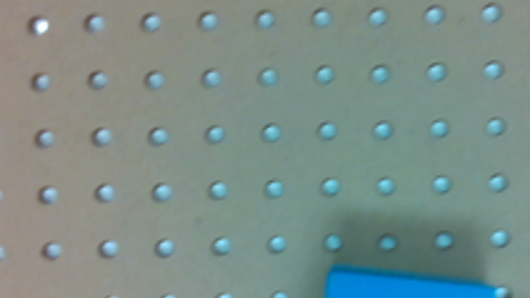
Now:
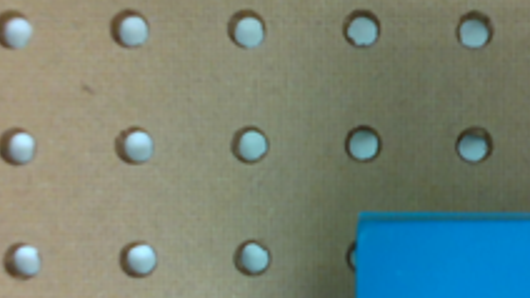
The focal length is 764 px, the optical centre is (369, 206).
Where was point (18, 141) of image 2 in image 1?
[163, 245]
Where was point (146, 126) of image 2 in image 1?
[225, 237]
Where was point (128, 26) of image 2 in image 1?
[215, 188]
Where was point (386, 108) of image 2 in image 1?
[342, 225]
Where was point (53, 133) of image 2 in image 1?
[180, 242]
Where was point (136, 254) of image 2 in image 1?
out of view
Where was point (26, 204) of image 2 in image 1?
[167, 276]
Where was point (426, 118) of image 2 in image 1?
[362, 229]
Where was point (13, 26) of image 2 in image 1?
[160, 190]
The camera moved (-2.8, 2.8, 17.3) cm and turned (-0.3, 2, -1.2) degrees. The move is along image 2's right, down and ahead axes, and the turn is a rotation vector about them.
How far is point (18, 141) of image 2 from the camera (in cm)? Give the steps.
In image 1: (163, 245)
Lens distortion: small
Without the rotation = (163, 245) rotated by (0.3, -2, 1.2) degrees = (133, 237)
Shift in x = 133 - 18 = 115 px
Pixels from centre = 133 - 369 = -236 px
Depth = (focal length * move right - pixels from centre * move ahead) / shift = (764 * (-2.8) - (-236) * 17.3) / 115 = (-2139.2 - (-4082.8)) / 115 = 1943.6 / 115 = 16.9 cm
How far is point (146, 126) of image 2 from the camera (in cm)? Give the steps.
In image 1: (225, 237)
Lens distortion: small
Without the rotation = (225, 237) rotated by (0.3, -2, 1.2) degrees = (197, 230)
Shift in y = 230 - 126 = 104 px
Pixels from centre = 230 - 206 = 24 px
Depth = (focal length * move down - pixels from centre * move ahead) / shift = (764 * 2.8 - 24 * 17.3) / 104 = (2139.2 - 415.2) / 104 = 1724 / 104 = 16.6 cm
